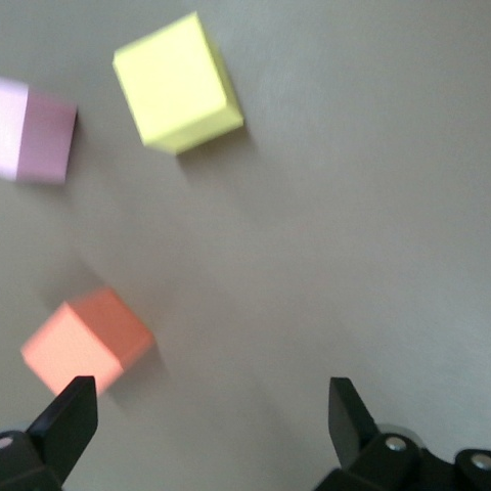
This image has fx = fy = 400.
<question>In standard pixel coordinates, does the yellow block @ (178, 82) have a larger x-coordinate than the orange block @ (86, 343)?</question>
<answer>Yes</answer>
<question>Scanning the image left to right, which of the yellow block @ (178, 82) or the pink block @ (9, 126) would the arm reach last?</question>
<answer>The yellow block</answer>
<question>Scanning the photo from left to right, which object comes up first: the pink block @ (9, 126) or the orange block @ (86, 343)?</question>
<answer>The pink block</answer>
